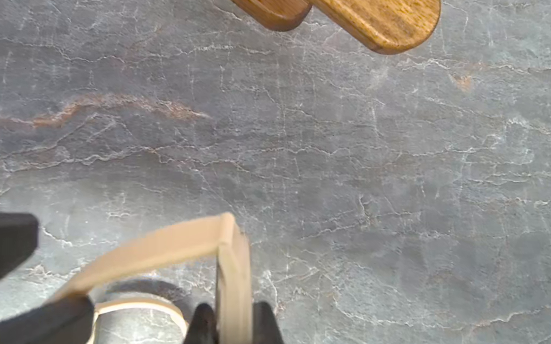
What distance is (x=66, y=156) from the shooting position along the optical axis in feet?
0.759

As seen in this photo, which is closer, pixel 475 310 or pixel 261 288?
pixel 261 288

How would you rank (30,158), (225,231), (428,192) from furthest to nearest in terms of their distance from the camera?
(428,192) → (30,158) → (225,231)

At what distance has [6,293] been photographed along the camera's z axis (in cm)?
21.6

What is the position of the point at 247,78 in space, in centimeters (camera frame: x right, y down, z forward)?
(-2.2, -6.7, 27.3)

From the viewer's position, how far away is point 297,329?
266 millimetres

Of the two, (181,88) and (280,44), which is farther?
(280,44)

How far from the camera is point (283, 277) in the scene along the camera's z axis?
267 mm

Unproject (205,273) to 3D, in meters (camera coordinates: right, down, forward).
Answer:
(-0.049, 0.063, 0.252)

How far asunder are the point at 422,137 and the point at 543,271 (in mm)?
133

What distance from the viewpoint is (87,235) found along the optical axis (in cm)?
23.2

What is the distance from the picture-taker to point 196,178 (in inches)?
10.07

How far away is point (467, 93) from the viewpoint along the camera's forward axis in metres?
0.328

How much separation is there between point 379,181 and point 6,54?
0.940ft

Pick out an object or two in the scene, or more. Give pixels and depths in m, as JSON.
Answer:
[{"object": "watch", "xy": [233, 282], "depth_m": 0.089}]

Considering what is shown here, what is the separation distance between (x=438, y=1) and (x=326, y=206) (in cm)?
14.5

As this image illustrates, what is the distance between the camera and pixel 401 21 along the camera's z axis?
0.718 feet

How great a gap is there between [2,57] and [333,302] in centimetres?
28.2
